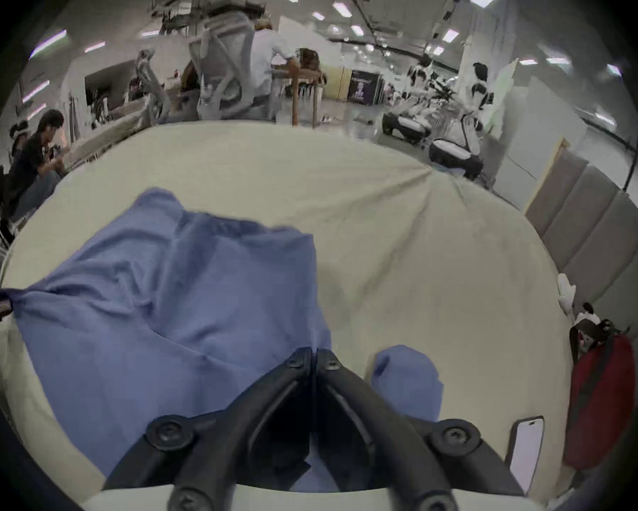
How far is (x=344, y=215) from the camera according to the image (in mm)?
298

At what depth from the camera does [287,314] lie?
16.3 centimetres

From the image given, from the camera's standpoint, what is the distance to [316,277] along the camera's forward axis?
0.21 meters

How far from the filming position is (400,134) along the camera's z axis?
2670mm

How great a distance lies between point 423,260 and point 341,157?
33.8 cm

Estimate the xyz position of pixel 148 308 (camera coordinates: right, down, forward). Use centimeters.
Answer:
(-16.0, 4.9, 14.2)

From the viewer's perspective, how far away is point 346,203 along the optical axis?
32.1 cm

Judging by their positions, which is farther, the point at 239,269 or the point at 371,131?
the point at 371,131

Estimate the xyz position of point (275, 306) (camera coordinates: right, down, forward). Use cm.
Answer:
(-3.7, 4.3, 16.8)

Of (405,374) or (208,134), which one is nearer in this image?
(405,374)

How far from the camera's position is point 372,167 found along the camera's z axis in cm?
44.6

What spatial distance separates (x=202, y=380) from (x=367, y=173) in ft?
1.49

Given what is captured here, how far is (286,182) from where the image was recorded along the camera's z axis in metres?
0.35

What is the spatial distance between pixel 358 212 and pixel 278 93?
1371 mm

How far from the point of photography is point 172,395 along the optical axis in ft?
0.34

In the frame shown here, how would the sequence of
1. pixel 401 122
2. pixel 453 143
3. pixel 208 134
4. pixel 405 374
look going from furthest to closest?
pixel 401 122
pixel 453 143
pixel 208 134
pixel 405 374

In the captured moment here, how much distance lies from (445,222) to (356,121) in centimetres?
375.7

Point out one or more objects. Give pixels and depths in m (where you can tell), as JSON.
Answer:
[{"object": "red bag", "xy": [597, 402]}, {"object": "shirt", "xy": [179, 302], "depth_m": 0.157}]
